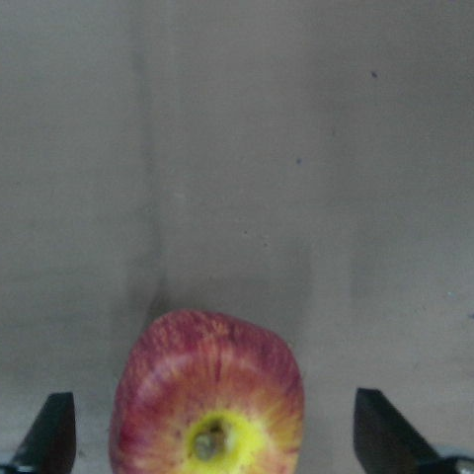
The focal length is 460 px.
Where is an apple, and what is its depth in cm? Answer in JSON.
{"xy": [209, 397], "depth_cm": 13.1}
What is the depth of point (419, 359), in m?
0.194
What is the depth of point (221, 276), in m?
0.189
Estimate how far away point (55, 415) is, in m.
0.130
